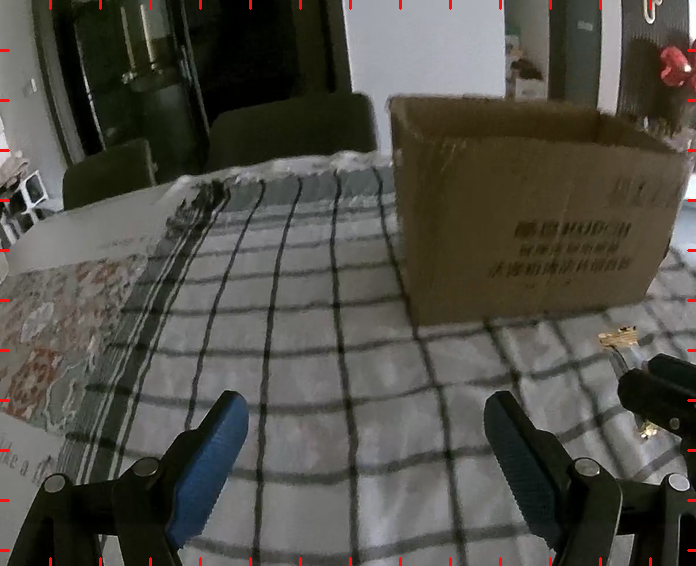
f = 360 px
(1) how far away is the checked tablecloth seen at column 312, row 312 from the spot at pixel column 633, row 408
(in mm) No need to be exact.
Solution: 250
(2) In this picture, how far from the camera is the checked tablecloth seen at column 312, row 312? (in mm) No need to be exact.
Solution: 307
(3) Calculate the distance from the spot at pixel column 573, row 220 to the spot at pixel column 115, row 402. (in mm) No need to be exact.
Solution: 384
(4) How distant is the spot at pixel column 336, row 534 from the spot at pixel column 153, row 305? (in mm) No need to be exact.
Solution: 299
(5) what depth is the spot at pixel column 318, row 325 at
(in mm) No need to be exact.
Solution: 293
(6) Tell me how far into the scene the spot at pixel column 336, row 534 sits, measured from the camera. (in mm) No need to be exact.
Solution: 160
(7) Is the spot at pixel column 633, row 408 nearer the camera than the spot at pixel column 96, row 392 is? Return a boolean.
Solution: true
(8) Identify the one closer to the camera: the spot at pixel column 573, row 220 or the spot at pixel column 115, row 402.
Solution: spot at pixel column 573, row 220
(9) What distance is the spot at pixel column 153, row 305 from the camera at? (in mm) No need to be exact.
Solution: 347
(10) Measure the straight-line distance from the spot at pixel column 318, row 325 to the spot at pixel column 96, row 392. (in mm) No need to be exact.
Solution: 220
